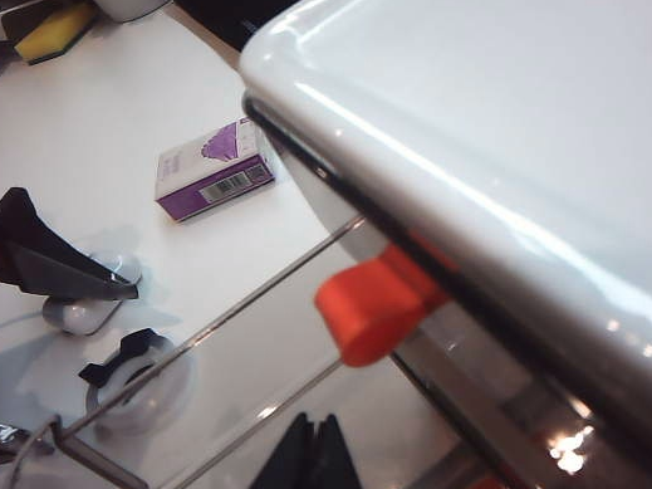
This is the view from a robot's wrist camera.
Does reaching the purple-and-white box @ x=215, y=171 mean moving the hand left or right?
Left
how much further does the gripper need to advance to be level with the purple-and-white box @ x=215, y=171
26 centimetres
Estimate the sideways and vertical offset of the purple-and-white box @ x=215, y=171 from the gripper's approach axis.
Left by 10 centimetres; down by 9 centimetres
